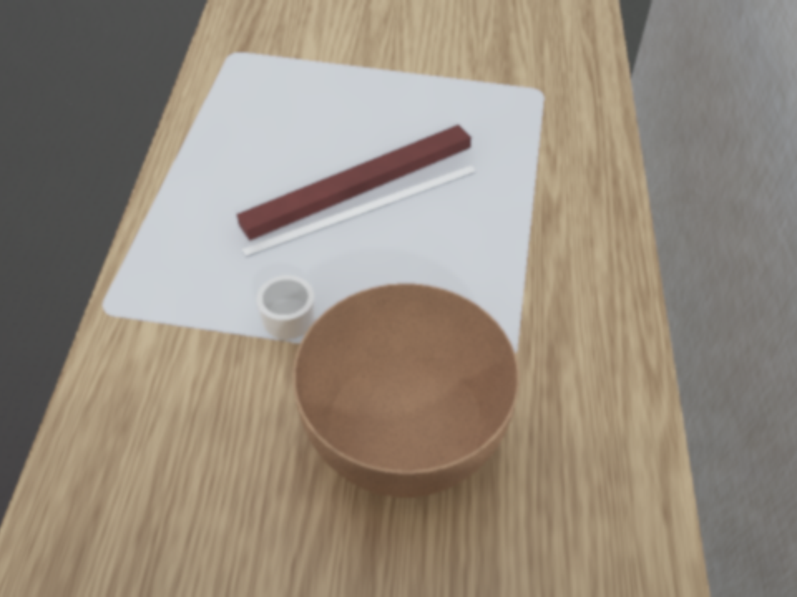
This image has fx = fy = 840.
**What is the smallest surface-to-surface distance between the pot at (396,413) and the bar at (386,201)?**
approximately 16.5 centimeters

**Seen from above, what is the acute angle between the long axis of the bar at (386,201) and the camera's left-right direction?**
approximately 28°

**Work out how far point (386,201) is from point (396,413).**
approximately 26.8 centimeters

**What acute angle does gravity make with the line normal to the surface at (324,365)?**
approximately 71°

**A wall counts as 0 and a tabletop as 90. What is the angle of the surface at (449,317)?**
approximately 8°

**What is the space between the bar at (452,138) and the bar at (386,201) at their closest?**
approximately 1.0 centimeters

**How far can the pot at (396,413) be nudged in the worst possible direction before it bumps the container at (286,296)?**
approximately 4.9 centimeters

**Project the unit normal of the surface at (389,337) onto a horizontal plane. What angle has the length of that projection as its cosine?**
approximately 24°

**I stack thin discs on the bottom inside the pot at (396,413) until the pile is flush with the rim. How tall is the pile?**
approximately 8.4 centimeters

